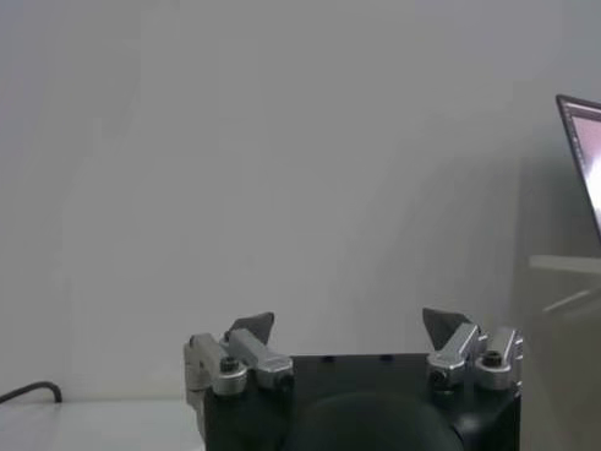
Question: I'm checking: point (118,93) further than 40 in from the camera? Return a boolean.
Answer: False

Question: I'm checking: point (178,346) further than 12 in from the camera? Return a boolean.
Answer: True

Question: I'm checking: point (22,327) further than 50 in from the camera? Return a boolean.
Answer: False

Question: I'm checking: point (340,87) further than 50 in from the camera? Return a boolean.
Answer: False

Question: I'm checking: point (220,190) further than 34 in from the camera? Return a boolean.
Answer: False

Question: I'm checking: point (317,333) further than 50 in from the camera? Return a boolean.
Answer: False

